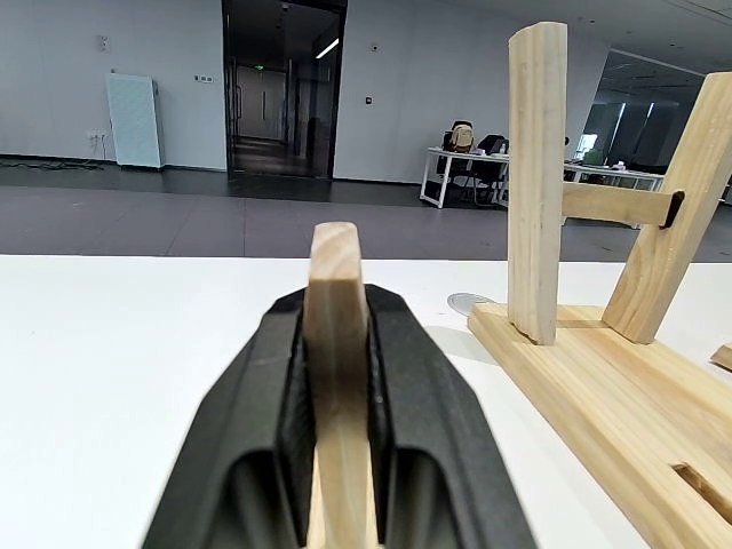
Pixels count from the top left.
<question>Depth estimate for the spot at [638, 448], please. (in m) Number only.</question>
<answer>0.181</answer>
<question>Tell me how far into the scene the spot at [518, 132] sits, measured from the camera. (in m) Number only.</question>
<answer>0.238</answer>
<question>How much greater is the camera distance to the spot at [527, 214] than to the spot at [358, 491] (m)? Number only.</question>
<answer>0.160</answer>
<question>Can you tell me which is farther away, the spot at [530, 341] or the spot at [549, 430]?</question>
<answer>spot at [530, 341]</answer>
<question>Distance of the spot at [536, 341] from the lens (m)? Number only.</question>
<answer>0.266</answer>
